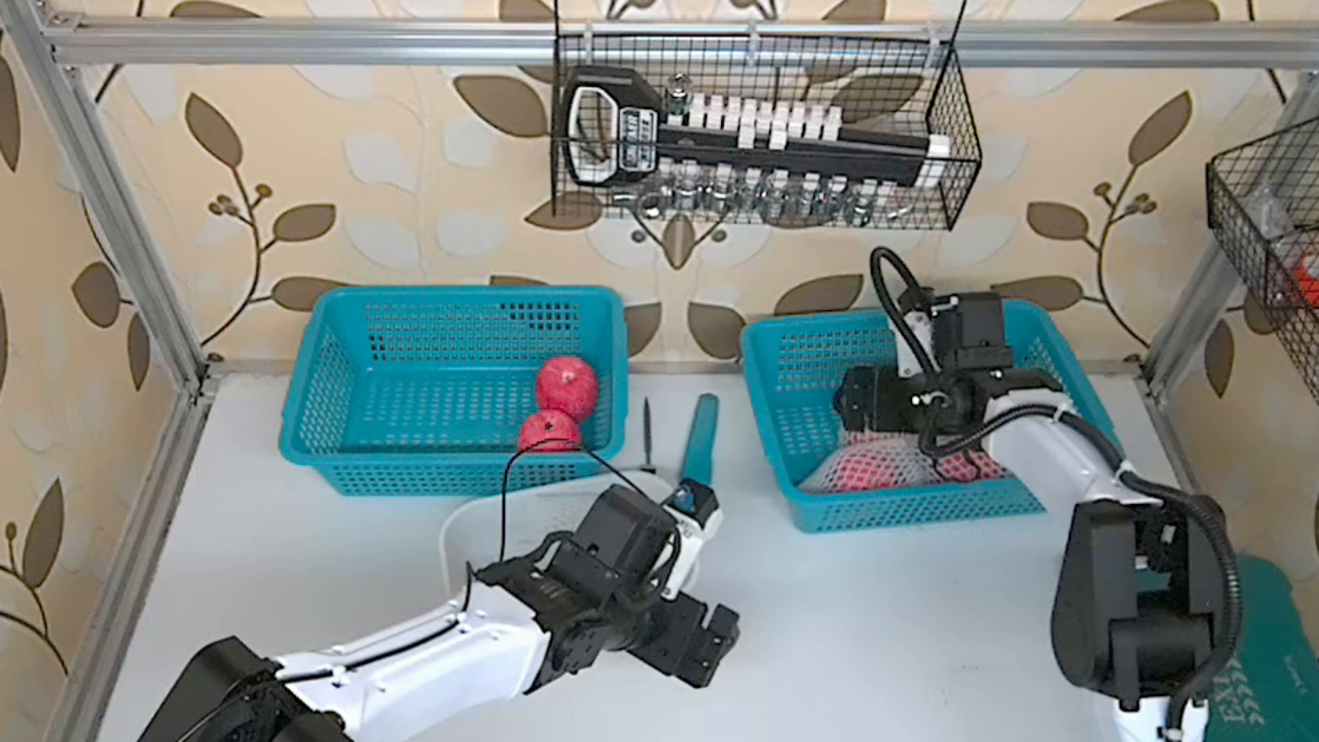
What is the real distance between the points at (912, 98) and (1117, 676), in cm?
58.4
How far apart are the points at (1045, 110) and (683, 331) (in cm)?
45.0
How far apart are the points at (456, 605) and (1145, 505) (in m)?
0.460
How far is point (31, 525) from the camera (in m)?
0.958
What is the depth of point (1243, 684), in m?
0.904
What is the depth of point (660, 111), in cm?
83.4
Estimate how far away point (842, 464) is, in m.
1.044
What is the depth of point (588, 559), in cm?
70.4
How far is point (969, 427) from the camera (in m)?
0.849
